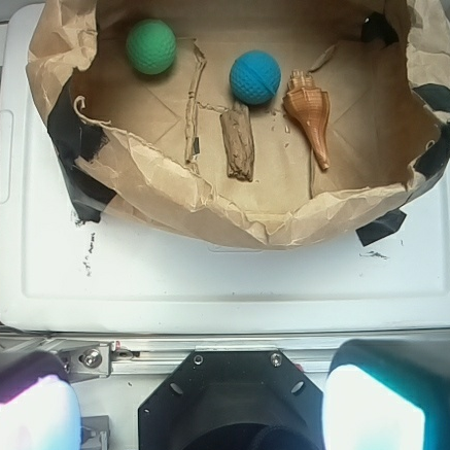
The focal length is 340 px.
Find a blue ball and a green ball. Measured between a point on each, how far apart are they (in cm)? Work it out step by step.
Blue ball: at (255, 77), depth ≈ 25.8 cm
Green ball: at (151, 47), depth ≈ 25.8 cm
Offset across the image ≈ 8.4 cm
Depth offset = 25.8 - 25.8 = 0.0 cm
Total distance = sqrt(offset across the image^2 + depth offset^2) = sqrt(8.4^2 + 0.0^2) = 8.4 cm
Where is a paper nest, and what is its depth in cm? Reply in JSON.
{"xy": [217, 206], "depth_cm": 16.8}
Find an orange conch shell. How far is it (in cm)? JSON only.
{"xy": [308, 111], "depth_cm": 26.6}
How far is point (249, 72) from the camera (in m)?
0.26
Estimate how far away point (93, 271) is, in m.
0.28
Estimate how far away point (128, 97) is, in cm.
28.6
